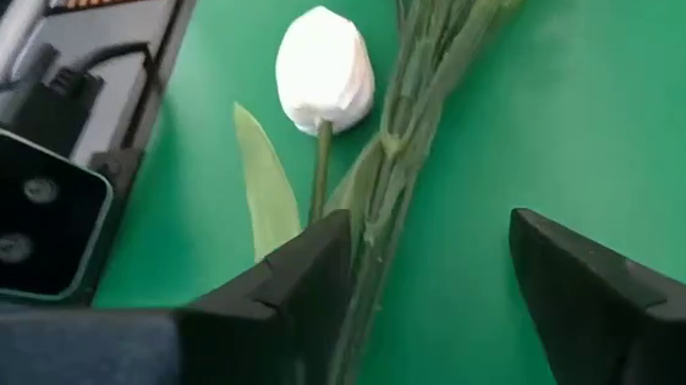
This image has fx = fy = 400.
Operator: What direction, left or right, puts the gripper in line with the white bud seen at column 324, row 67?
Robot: Pretty sure it's left.
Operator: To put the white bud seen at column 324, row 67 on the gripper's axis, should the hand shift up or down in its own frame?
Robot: Move the gripper up.
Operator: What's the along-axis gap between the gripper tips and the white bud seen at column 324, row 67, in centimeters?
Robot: Close to 3.9 centimeters.
